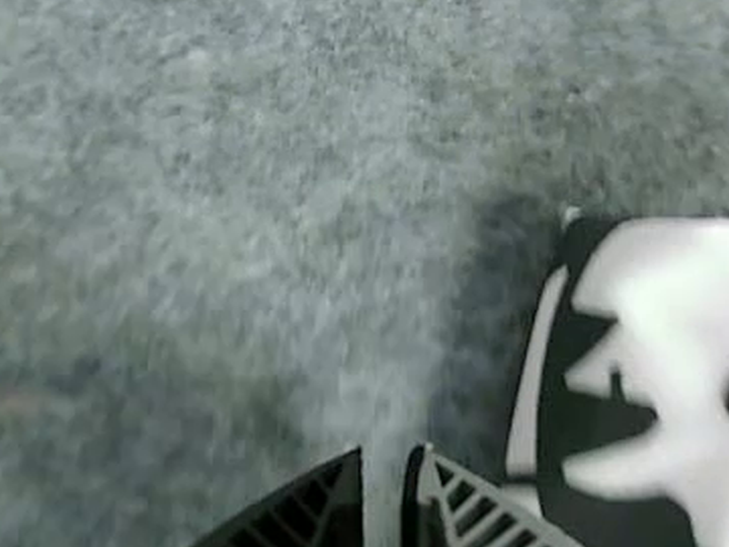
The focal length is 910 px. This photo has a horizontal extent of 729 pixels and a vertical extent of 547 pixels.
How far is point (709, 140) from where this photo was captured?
0.158 metres

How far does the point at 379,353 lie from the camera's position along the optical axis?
5.79 inches

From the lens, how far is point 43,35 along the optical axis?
0.151 meters

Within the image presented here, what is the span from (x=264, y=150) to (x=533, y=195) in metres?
0.045

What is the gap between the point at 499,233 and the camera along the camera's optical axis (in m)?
0.152

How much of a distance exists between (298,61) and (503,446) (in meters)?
0.071

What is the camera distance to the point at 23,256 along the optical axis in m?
0.145

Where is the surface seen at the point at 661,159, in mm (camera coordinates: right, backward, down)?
(51, -156, -20)

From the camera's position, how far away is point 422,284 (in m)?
0.149

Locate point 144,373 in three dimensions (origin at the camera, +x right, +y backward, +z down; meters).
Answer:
(-0.034, -0.144, 0.016)

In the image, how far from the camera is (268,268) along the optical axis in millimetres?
148

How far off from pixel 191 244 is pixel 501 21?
0.064m

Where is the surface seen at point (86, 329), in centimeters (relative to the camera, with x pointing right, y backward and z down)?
(-4.3, -14.4, 0.9)

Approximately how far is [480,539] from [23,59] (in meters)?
0.104

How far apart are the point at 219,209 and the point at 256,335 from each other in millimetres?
21

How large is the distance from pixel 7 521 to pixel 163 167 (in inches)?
2.34

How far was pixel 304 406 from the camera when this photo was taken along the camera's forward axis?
0.145m

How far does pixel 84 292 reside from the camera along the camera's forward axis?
0.476 ft
